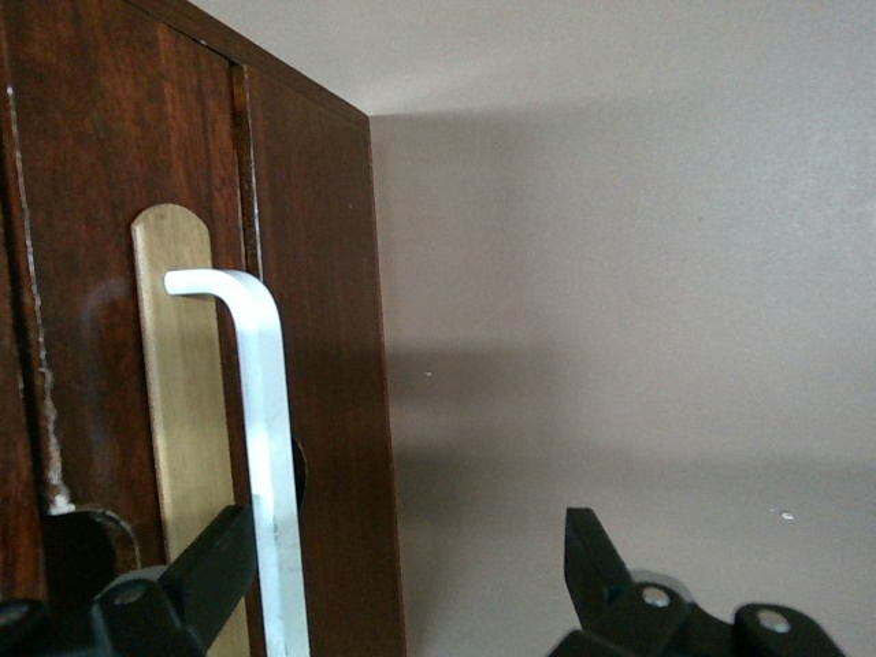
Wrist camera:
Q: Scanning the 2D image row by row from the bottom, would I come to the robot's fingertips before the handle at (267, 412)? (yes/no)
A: Yes.
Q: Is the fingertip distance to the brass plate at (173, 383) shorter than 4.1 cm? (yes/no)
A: No.
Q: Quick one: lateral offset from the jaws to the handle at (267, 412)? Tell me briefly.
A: Looks like 4 cm left.
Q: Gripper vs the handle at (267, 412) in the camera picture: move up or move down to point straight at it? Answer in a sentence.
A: Camera frame says up.
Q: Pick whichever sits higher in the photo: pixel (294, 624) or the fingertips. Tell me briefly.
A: In the photo, the fingertips appear higher than pixel (294, 624).
